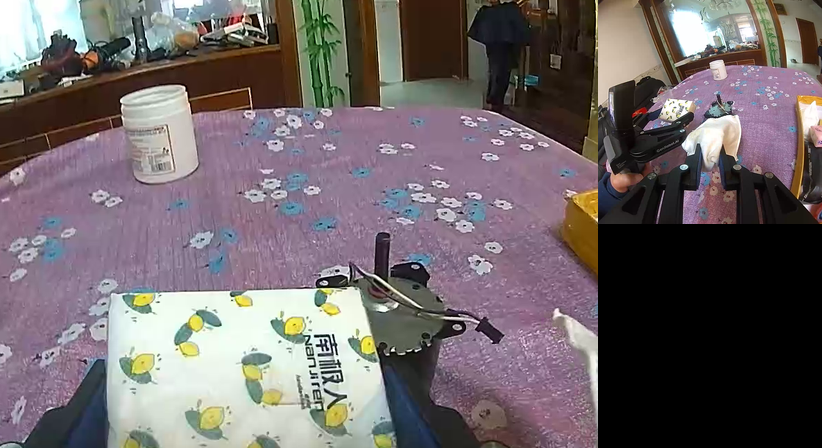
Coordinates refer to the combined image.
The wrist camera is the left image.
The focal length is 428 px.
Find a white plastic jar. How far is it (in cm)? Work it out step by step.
Location: (159, 136)
Endpoints: (127, 141), (194, 127)
Size in the image = √((194 − 127)² + (141 − 127)²) = 68 px
True size ≈ 8.3 cm
Distance = focal length × true size ÷ size in the image = 428 × 8.3 ÷ 68 = 52.2 cm
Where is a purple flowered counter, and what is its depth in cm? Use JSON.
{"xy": [322, 202], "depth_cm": 41.9}
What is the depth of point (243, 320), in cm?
11.3
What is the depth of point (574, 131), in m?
2.126
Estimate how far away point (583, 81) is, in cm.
227.7
